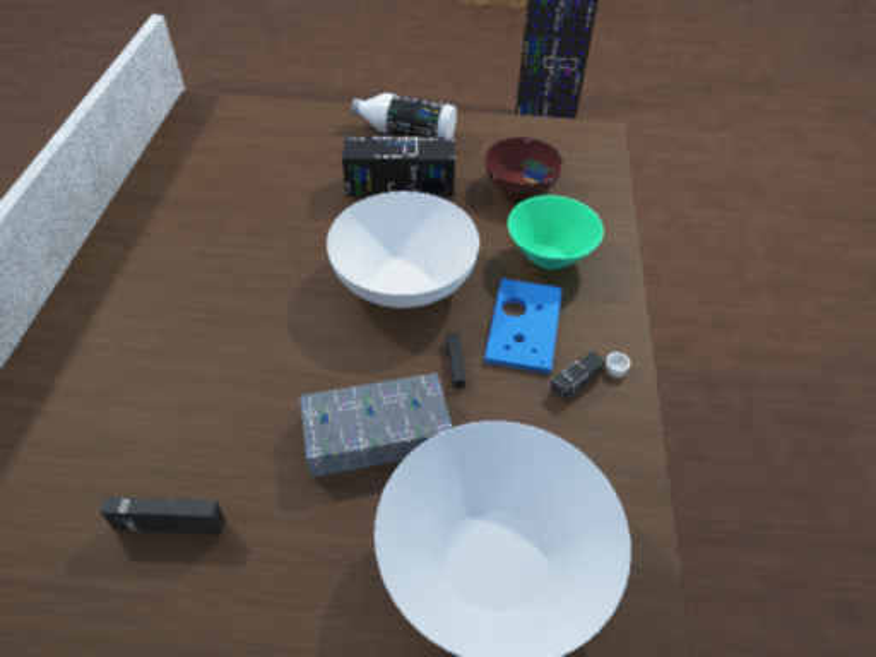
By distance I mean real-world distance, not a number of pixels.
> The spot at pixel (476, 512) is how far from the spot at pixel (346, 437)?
6.8 inches
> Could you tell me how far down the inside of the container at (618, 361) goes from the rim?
0.4 inches
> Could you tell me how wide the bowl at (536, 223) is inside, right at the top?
5.3 inches
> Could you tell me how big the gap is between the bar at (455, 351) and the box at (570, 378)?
4.4 inches
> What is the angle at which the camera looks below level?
50 deg
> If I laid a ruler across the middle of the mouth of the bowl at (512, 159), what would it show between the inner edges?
5.0 inches
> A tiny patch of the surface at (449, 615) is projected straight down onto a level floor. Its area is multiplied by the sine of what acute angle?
46 deg
